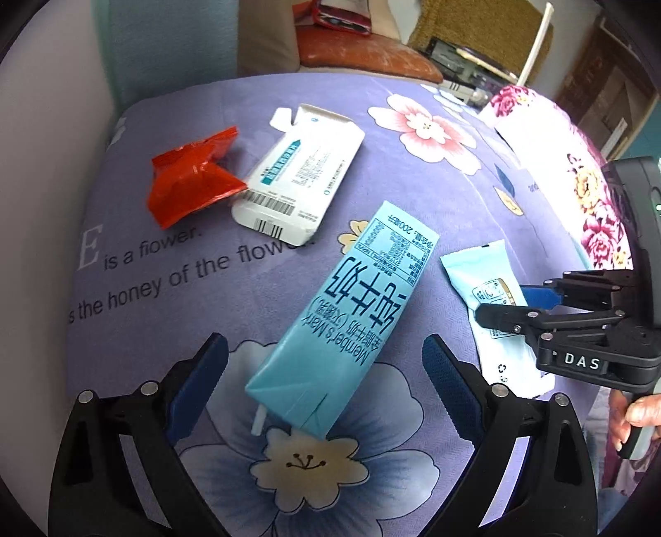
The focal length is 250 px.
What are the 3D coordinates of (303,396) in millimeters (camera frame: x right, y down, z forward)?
(-8, 51, 91)

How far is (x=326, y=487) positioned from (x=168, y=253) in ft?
0.607

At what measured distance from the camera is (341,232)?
0.185 m

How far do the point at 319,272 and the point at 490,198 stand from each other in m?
0.222

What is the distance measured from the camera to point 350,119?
21.6cm

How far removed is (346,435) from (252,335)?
8.2 cm

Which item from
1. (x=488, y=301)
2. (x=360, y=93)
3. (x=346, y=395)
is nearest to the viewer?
(x=346, y=395)

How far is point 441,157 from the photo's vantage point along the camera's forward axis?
25.6cm

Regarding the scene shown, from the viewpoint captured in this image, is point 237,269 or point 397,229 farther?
point 237,269

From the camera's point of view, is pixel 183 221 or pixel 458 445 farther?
pixel 183 221

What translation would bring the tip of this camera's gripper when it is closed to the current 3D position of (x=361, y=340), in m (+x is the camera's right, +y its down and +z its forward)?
(0.016, -0.005, -0.027)

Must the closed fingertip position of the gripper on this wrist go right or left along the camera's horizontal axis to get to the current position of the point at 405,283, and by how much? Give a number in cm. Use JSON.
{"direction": "right", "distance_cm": 3.9}

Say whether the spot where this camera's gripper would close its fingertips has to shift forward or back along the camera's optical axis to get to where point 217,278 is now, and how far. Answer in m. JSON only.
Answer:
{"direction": "forward", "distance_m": 0.025}

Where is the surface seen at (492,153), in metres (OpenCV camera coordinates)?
(0.259, -0.177, 0.298)

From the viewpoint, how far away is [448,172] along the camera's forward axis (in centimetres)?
24.5

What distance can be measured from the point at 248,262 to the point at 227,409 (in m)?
0.094

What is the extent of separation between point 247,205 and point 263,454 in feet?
0.512

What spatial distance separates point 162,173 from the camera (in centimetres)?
14.1

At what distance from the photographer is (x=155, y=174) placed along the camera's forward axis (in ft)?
0.569

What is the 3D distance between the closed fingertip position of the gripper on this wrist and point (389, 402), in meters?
0.062

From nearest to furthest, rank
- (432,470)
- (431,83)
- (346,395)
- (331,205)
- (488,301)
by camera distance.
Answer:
(346,395) < (432,470) < (488,301) < (331,205) < (431,83)

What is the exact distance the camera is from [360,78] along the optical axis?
0.325m

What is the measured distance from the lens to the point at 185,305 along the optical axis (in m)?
0.145

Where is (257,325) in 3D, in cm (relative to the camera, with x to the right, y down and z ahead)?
(-4.0, 3.4, 14.7)

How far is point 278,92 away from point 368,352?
320 mm

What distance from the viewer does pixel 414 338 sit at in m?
0.157
